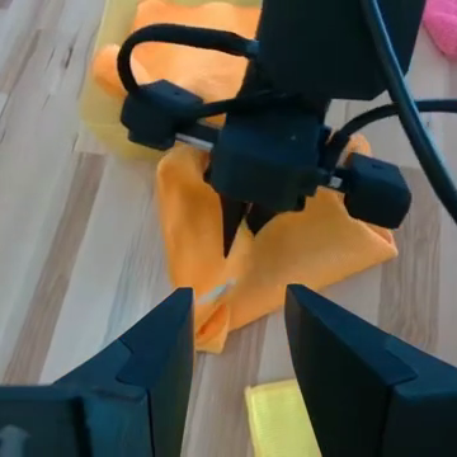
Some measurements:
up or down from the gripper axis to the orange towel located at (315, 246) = Down
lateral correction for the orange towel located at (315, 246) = Right
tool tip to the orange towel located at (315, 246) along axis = 0.210 meters
